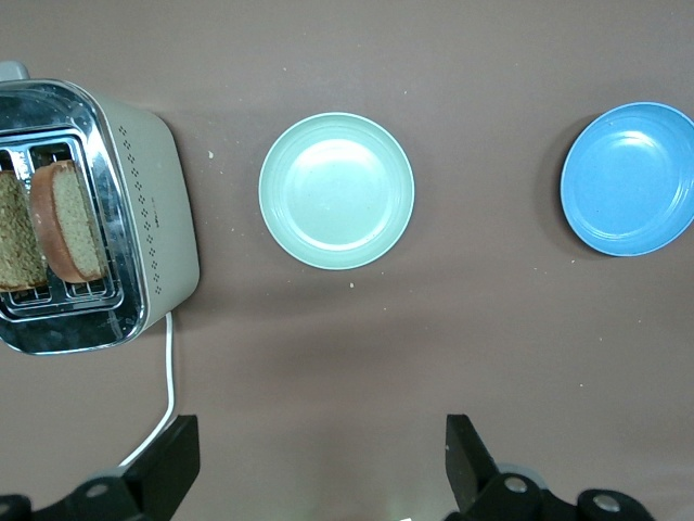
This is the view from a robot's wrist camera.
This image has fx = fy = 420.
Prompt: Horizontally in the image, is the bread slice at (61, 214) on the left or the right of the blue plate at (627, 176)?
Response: left

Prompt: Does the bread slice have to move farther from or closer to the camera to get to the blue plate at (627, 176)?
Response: farther

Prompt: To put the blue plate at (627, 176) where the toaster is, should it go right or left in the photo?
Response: left

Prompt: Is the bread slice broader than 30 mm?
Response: yes

